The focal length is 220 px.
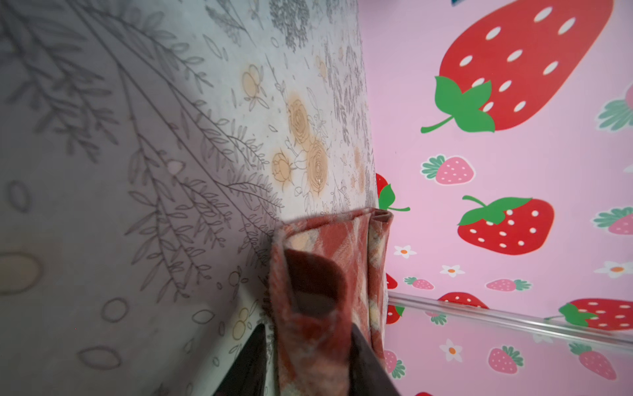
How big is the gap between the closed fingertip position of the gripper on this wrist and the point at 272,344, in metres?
0.045

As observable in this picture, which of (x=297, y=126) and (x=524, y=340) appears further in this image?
(x=524, y=340)

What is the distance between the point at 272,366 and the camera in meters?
0.128

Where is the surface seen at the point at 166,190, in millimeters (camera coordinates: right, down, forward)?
(-46, -5, 72)

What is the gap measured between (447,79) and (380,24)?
0.430ft

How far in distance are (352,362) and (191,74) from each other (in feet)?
0.364

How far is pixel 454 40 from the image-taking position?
0.313 metres

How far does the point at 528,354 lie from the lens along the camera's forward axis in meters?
0.648

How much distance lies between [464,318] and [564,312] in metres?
0.241

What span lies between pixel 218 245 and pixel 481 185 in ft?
1.743

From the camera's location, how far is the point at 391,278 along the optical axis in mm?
781

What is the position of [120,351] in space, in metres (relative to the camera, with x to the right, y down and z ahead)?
(-0.053, 0.037, 0.062)

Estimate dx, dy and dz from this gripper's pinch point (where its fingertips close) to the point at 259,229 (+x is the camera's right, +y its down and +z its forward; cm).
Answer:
(-2.4, -4.0, 2.2)

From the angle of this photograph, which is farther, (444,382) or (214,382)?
(444,382)

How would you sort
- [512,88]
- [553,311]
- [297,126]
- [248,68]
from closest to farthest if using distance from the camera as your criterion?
[248,68], [297,126], [512,88], [553,311]

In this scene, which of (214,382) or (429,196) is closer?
(214,382)

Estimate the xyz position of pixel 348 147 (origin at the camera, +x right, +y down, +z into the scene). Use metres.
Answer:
(0.051, -0.069, 0.270)

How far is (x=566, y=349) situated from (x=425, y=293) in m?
0.370

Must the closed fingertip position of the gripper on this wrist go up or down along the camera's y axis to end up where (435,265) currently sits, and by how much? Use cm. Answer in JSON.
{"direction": "down", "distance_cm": 11.1}

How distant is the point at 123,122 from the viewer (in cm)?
6.1

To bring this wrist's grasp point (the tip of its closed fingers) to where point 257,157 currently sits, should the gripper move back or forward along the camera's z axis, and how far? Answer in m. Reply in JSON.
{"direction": "forward", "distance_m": 0.020}

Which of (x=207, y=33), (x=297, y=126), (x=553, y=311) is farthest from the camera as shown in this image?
(x=553, y=311)

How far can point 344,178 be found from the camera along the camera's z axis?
0.252m

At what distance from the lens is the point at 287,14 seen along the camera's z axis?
0.446ft

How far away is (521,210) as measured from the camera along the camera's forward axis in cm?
45.7

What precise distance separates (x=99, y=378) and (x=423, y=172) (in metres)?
0.520

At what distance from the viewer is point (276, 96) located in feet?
0.416
